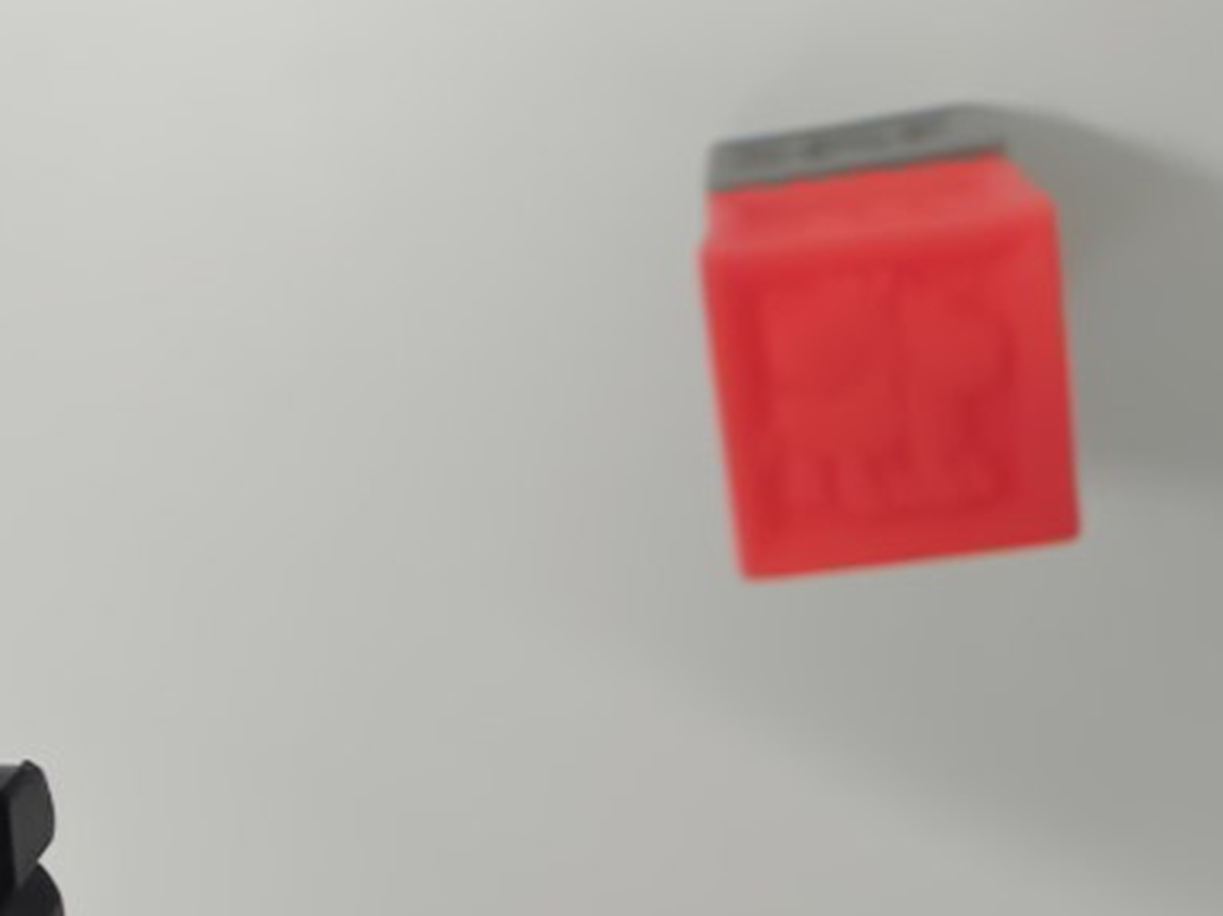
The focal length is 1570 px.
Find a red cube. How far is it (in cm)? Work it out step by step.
Position in the image: (882, 288)
Edge pixels: (716, 361), (1062, 319)
Size in pixels = sqrt((1062 - 716)^2 + (361 - 319)^2) = 349 px
Physical size: about 5.5 cm
Distance = focal length * physical size / size in pixels = 1570 * 5.5 / 349 = 24.7 cm
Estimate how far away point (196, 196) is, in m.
0.346
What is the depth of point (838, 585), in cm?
36.8
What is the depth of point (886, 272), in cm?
24.4
